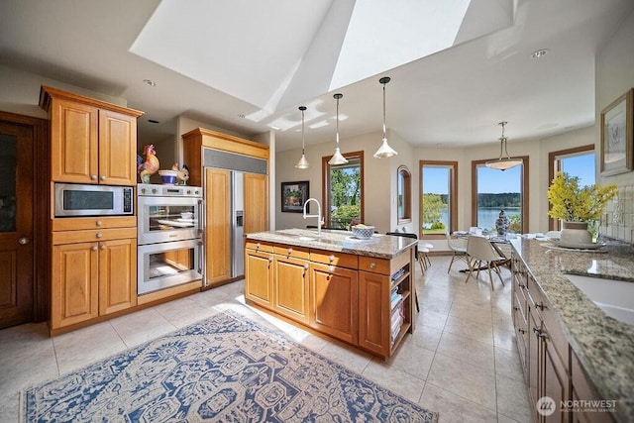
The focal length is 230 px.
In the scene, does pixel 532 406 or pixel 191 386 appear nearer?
pixel 532 406

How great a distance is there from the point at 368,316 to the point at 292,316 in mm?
851

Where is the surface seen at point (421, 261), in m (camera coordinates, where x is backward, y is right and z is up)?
(-4.51, 2.02, -0.96)

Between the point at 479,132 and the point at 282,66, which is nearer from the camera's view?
the point at 282,66

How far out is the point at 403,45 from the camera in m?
2.24

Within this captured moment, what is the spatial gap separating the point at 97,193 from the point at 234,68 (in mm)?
1994

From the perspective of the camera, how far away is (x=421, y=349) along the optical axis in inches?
80.9

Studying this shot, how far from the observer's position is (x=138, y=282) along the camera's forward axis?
2.70 metres

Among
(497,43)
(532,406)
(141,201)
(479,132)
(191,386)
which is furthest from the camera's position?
(479,132)

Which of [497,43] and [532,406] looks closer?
[532,406]

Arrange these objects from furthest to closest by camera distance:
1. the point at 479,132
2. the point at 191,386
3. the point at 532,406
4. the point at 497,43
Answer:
the point at 479,132, the point at 497,43, the point at 191,386, the point at 532,406

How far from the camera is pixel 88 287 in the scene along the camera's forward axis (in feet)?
7.80

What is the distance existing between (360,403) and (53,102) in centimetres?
358

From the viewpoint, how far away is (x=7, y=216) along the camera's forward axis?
239cm

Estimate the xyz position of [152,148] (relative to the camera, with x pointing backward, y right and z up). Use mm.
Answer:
(-3014, -2128, 818)

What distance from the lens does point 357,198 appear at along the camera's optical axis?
5094mm

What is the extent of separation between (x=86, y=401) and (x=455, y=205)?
6.65m

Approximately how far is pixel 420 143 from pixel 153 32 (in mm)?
5024

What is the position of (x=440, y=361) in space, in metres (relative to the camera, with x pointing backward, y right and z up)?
(-1.90, 1.00, -1.21)

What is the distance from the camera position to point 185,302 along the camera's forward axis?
3010mm

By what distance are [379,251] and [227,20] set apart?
260cm

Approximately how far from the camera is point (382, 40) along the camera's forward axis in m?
2.35

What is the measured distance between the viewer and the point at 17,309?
2.44m
